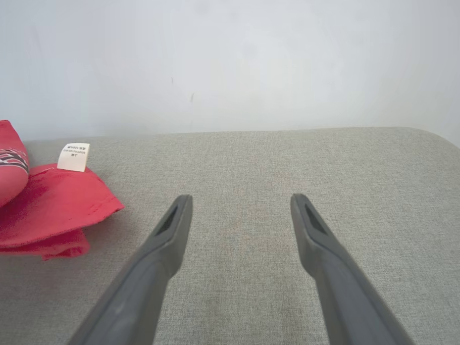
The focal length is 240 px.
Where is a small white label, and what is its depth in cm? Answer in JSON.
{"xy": [73, 157], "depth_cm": 24.0}
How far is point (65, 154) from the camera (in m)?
0.239
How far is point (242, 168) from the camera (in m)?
0.291
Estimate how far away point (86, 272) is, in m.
0.198
